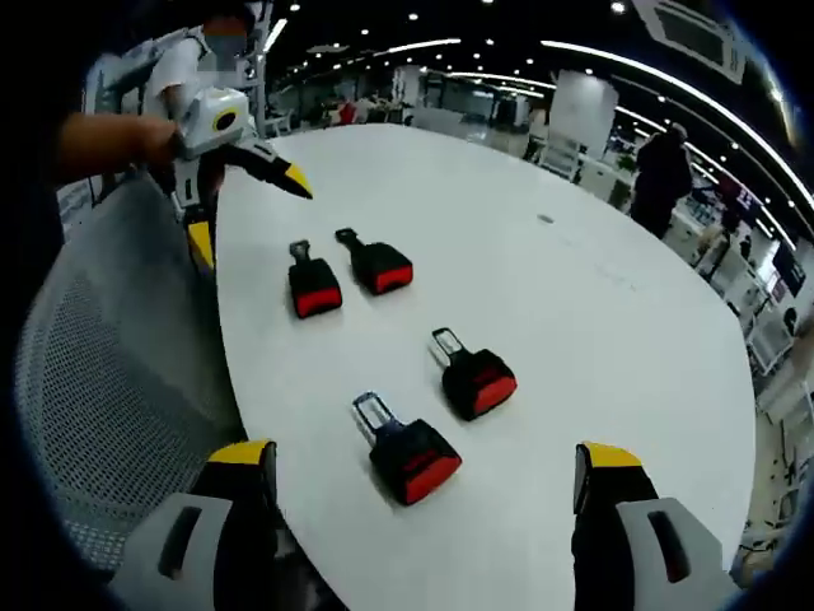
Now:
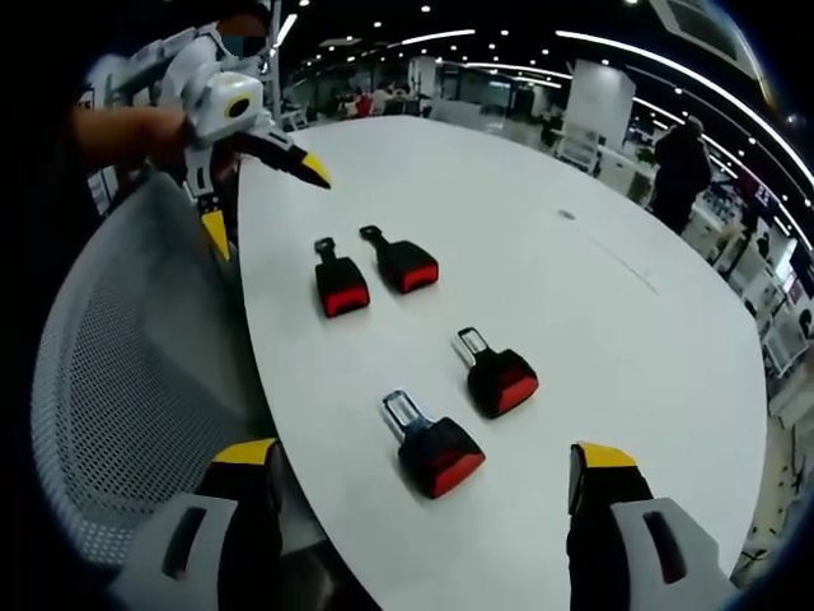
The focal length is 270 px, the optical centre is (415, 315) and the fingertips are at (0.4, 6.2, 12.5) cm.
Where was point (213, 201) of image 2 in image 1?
[198, 212]
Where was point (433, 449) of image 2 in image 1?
[406, 453]
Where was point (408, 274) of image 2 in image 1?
[382, 275]
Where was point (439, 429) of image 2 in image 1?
[412, 432]
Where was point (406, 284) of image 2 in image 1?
[379, 285]
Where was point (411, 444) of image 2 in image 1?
[383, 448]
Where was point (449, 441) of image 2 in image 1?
[423, 444]
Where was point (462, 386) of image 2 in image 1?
[436, 387]
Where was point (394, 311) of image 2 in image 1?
[367, 312]
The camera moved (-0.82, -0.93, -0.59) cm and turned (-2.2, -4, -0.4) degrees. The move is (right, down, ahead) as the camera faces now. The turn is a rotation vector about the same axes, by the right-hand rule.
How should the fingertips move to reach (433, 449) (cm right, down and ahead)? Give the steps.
Same point in image 1: (406, 453)
Lens distortion: too large to triangulate
Depth by eye: about 17.6 cm
Right of the camera: about 1.3 cm
Down from the camera: about 9.6 cm
Offset = (right, down, depth) - fingertips = (1.3, 9.6, 17.6) - (0.4, 6.2, 12.5) = (0.9, 3.4, 5.1) cm
Is that point where the fingertips would close? no
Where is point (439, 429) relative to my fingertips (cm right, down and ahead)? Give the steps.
Same point in image 1: (412, 432)
Lens distortion: too large to triangulate
Depth by eye: about 18.7 cm
Right of the camera: about 1.8 cm
Down from the camera: about 8.5 cm
Offset = (right, down, depth) - fingertips = (1.8, 8.5, 18.7) - (0.4, 6.2, 12.5) = (1.4, 2.3, 6.2) cm
Is that point where the fingertips would close? no
